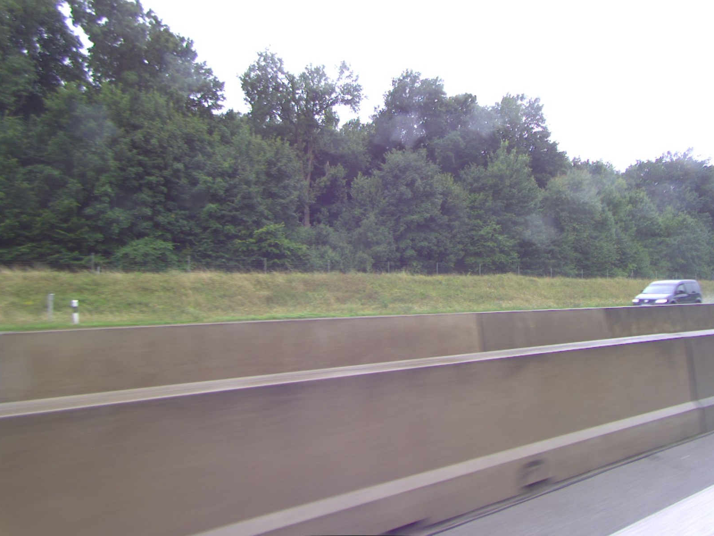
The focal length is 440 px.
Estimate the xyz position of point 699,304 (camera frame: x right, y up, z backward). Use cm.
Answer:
(850, -88, -1081)

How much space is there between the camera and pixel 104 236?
34.0 meters

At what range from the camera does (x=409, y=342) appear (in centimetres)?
622

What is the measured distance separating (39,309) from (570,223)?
192 feet

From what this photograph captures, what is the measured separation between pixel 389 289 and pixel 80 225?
22.7 metres

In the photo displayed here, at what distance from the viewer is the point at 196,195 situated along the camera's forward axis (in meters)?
38.7

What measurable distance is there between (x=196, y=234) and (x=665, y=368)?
35.6 m

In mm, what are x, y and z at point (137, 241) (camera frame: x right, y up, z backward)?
(-16065, 1830, -32323)

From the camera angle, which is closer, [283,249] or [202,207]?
[202,207]

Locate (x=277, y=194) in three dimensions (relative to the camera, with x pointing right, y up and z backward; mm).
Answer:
(-7075, 6253, -39266)

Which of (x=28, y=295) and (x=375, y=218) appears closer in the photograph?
(x=28, y=295)

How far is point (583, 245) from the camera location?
60585 mm

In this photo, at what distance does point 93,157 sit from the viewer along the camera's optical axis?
3166cm

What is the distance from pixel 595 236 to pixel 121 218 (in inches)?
2373

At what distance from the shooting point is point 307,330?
215 inches

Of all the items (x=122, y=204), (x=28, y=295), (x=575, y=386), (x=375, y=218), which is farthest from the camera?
(x=375, y=218)

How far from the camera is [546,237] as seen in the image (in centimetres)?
5453

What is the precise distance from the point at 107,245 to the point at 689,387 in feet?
120

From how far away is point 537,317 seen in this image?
7639mm

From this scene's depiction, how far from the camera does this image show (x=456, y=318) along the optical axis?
670cm

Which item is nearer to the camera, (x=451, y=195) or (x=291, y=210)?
(x=291, y=210)

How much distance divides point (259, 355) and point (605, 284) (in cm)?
4912

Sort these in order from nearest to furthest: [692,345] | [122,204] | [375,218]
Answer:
[692,345]
[122,204]
[375,218]
